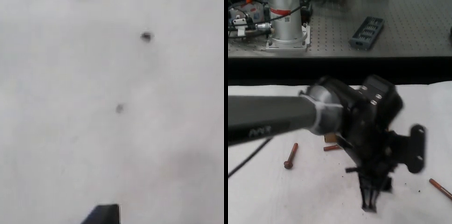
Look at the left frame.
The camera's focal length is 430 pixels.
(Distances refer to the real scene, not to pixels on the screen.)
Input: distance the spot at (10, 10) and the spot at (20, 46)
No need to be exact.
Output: 17 millimetres.
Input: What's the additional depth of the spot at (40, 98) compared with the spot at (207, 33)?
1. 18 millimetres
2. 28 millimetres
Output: 2
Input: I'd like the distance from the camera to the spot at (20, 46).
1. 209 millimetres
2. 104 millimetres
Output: 1
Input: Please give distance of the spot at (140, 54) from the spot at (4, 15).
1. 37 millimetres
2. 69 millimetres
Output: 2
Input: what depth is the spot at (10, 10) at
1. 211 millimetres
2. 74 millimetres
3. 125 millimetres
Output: 1
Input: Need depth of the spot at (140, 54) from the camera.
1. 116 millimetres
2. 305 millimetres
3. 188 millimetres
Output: 3
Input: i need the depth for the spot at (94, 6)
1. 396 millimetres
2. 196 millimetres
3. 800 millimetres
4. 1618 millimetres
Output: 2
